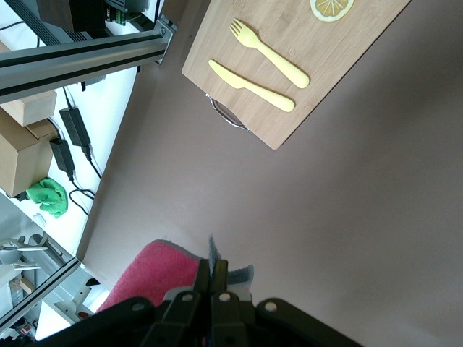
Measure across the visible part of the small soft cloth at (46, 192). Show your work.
Actual size ≈ 14.6 cm
Endpoints: (36, 183), (65, 211)
Size in the image = √((65 − 36)² + (211 − 183)²) = 40 px
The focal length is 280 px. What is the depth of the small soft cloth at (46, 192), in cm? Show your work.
Distance = focal length × actual size / size in the image = 280 × 14.6 / 40 = 102.2 cm
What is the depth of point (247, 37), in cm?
45.3
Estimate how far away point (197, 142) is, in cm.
62.6
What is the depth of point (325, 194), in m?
0.542
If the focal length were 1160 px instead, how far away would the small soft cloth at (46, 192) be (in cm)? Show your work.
Distance = focal length × actual size / size in the image = 1160 × 14.6 / 40 = 423.4 cm
